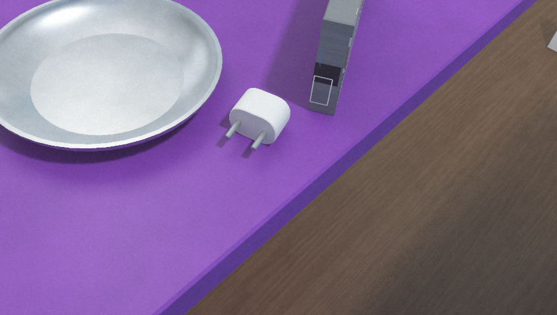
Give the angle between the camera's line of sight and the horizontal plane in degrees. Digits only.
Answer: 51
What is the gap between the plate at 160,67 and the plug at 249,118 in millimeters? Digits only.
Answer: 17
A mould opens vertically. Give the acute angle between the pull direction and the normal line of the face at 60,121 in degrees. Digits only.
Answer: 0
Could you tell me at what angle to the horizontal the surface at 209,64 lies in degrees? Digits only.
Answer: 40
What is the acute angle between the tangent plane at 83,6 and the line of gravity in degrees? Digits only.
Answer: 43
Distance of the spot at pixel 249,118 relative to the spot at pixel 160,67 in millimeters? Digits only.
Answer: 95
